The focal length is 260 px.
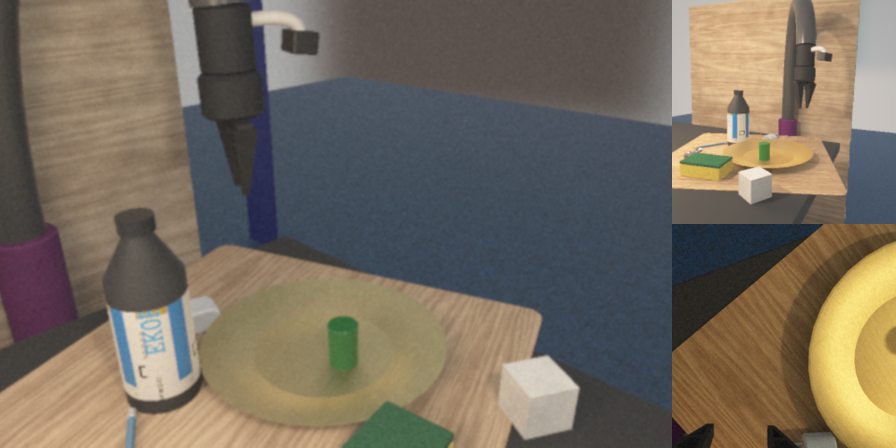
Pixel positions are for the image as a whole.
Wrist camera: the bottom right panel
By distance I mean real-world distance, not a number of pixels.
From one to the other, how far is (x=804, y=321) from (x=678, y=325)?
0.418 feet

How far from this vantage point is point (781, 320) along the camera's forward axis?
259 mm

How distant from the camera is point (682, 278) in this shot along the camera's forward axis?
998 millimetres

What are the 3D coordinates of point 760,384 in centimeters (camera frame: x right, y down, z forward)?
(-2.4, 5.1, 26.4)

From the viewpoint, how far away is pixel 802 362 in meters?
0.266

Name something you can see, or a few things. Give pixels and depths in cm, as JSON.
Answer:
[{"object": "plate", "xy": [889, 347], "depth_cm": 27.0}]

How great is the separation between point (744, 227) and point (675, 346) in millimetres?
873

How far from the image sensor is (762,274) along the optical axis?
0.252 m

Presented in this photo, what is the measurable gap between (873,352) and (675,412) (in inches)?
8.39

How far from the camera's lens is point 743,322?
0.835 feet

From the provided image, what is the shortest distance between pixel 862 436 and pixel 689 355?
19.3 centimetres

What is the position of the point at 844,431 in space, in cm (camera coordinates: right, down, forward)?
(6.0, 9.6, 26.1)

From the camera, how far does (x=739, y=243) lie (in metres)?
1.007

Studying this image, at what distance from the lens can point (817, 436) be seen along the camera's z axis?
260mm

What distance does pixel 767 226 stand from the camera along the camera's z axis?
1012 mm
